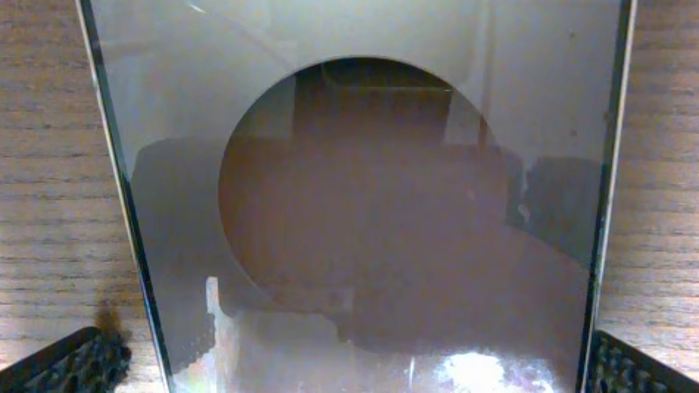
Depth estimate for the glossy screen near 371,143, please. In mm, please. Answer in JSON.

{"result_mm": 76}

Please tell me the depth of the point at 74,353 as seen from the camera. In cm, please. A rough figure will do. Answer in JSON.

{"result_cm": 9}

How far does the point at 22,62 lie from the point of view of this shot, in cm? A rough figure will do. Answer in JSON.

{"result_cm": 8}

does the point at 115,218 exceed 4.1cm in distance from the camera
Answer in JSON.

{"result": true}

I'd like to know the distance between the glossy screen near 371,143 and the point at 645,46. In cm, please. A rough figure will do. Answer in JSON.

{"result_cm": 5}

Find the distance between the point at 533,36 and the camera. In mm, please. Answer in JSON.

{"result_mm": 70}

